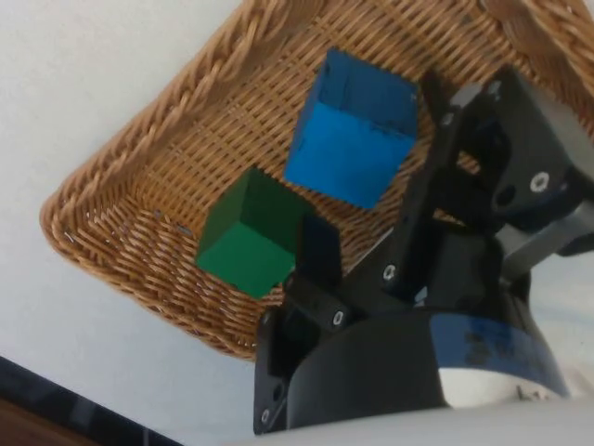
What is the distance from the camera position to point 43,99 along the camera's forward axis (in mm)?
345

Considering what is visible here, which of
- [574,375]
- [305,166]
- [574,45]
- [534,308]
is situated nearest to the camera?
[574,45]

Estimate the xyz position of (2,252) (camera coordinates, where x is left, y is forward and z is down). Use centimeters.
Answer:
(23.6, 45.4, 1.5)

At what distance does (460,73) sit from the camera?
0.963 feet

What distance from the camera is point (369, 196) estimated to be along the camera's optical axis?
28.8 centimetres

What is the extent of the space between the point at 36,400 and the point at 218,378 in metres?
0.348

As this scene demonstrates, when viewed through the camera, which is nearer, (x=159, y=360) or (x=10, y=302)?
(x=10, y=302)

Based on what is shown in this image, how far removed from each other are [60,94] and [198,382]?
1.102ft

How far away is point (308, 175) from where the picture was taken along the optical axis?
28.1 cm

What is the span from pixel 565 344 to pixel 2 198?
1.480 feet

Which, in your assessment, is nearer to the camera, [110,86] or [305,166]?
[305,166]

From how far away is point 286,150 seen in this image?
0.341 m

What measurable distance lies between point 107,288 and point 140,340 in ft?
0.253

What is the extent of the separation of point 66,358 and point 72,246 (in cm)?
26.6

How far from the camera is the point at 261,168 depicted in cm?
35.2

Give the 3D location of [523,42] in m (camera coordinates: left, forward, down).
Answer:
(-0.107, 0.272, -0.091)

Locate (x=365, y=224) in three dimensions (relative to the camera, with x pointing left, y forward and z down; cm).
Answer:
(-4.4, 37.5, -0.6)

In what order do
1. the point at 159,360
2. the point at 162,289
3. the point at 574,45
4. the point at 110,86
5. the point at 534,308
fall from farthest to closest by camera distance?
the point at 159,360, the point at 534,308, the point at 162,289, the point at 110,86, the point at 574,45

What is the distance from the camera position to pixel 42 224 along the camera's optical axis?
0.332 metres

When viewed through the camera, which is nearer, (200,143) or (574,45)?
(574,45)

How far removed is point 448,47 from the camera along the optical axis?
11.23 inches

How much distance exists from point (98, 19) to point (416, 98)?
173 mm

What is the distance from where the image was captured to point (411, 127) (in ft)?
0.874
